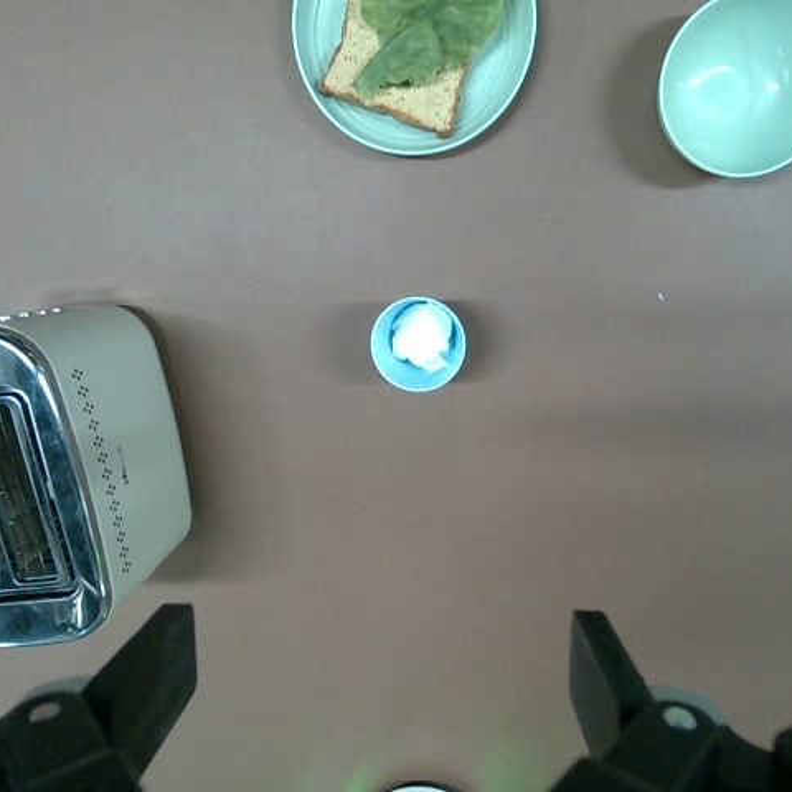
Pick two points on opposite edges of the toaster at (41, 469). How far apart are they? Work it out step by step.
Physical span ≈ 25.6 cm
Endpoints: (9, 315), (77, 638)
Apparent span = √((77 - 9)² + (638 - 315)²) = 330 px
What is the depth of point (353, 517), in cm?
64.3
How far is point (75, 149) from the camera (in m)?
0.575
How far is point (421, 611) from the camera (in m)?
0.662
